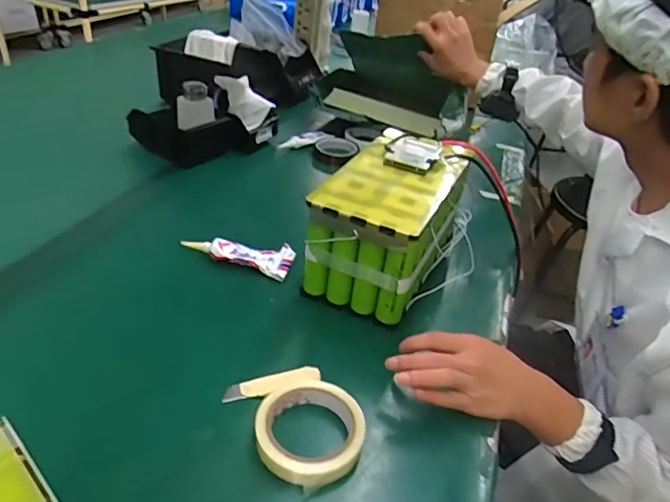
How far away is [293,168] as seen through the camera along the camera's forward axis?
0.944 m

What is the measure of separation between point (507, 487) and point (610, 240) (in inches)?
15.72

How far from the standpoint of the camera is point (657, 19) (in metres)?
0.448

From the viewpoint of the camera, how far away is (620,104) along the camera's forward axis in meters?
0.519

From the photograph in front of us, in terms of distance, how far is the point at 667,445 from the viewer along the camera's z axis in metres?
0.521

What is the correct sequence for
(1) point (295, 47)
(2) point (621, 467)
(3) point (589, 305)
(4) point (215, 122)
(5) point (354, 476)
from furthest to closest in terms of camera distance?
(1) point (295, 47) → (4) point (215, 122) → (3) point (589, 305) → (2) point (621, 467) → (5) point (354, 476)

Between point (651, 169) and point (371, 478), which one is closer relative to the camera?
point (371, 478)

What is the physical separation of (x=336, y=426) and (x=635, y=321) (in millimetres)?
344

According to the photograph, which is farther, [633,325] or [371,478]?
[633,325]

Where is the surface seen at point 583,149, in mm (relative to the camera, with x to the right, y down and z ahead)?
(394, -161, 813)

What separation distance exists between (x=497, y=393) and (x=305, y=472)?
209mm

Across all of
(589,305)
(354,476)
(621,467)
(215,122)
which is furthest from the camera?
(215,122)

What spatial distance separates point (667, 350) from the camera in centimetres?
49.6

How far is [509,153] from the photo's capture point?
3.473 feet

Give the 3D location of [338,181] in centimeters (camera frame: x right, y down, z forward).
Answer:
(0.4, -8.6, 62.8)

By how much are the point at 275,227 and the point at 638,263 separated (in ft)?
1.520

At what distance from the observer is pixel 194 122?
35.15 inches

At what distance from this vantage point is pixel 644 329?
55.1 cm

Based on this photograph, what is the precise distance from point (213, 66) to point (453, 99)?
0.480 meters

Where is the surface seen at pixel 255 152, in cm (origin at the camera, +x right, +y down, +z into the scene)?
(-15.6, -19.3, 100.2)

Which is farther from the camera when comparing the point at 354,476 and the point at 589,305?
the point at 589,305

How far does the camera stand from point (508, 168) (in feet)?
3.372

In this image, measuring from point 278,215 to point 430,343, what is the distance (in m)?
0.333
